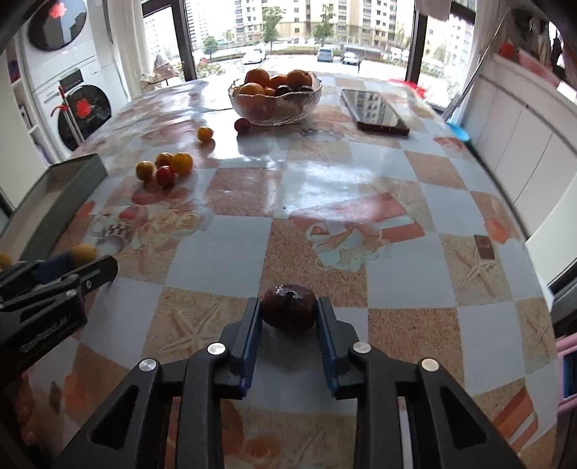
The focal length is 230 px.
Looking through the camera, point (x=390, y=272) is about 13.9 centimeters away.
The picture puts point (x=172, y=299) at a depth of 13.1 centimeters.
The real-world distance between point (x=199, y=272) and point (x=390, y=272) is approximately 12.6 centimeters.
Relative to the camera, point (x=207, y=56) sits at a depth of 230.3 centimeters.
